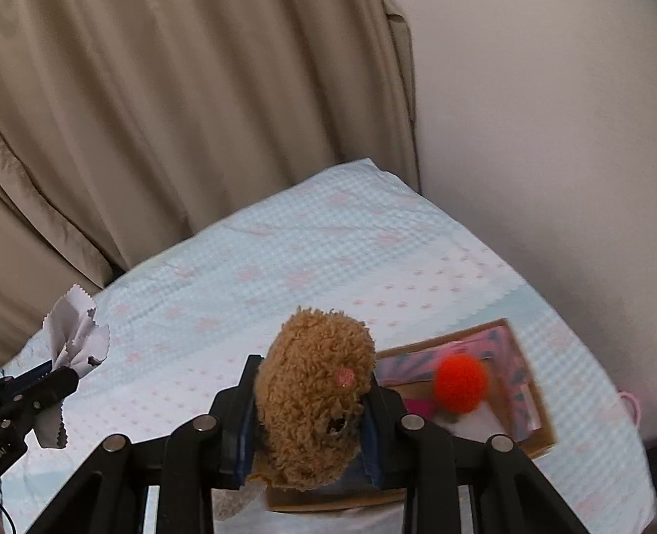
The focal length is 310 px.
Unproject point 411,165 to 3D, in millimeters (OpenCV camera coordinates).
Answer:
(261, -316, 898)

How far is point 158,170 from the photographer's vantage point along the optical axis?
2.419ft

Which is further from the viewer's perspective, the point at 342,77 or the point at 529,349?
the point at 342,77

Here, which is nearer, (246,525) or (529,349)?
(246,525)

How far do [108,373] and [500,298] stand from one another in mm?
816

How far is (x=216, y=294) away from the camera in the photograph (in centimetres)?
61.9

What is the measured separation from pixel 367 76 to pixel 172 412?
945 mm

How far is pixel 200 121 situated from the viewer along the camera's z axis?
0.680 metres

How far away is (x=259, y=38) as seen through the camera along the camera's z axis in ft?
1.920

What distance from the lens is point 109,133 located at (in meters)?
0.579

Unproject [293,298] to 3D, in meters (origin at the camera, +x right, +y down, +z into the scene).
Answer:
(-0.064, 0.058, 0.565)

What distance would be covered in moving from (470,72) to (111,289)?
3.344ft

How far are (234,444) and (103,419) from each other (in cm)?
64.8

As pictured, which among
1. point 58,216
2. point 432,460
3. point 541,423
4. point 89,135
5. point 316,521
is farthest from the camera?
point 58,216

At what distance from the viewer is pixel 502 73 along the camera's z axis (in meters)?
0.426

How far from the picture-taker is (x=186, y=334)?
1.859 ft

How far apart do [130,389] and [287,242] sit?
466 mm

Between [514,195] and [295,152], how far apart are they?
59.4 centimetres

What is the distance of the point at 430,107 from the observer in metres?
0.705

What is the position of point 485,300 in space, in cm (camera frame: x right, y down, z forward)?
(26.4, 5.1, 46.2)

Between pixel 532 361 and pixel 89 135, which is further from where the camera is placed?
pixel 89 135

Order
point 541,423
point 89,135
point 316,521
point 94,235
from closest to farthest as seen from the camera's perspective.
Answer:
point 541,423 → point 316,521 → point 89,135 → point 94,235

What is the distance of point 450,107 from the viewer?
2.086 feet
